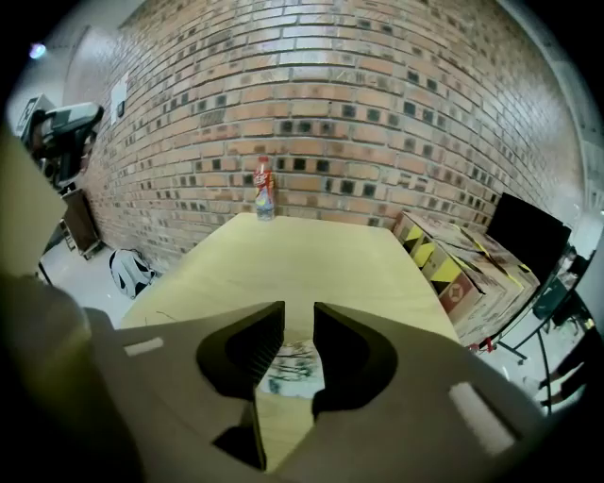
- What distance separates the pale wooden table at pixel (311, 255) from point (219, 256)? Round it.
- About 21 cm
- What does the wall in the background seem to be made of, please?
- The wall seems to be made of bricks.
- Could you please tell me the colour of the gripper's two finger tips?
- Black
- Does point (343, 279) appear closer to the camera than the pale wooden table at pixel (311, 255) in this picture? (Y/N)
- Y
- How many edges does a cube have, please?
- Twelve edges
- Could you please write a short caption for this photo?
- A gripper reaches over a pale tabletop with a bottle standing at its far end.
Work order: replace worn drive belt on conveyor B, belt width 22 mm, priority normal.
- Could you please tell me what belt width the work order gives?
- The work order gives a belt width of 22 mm.
